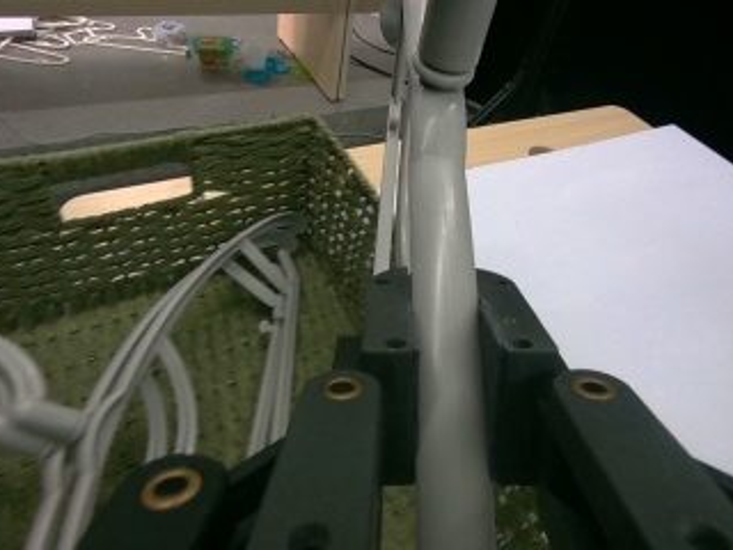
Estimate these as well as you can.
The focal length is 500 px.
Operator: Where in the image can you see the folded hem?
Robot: Not in frame
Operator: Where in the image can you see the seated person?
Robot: Not found
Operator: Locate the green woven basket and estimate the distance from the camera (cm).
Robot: (49, 246), 32.6 cm
